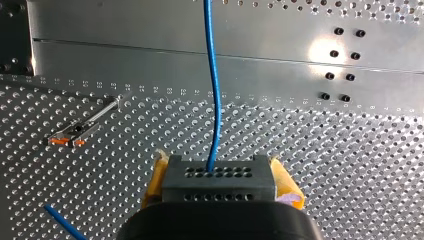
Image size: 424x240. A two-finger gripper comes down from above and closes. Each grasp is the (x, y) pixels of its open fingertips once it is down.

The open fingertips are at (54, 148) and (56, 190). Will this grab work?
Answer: No

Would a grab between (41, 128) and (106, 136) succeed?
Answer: Yes

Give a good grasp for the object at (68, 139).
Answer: [[73, 149], [74, 114]]

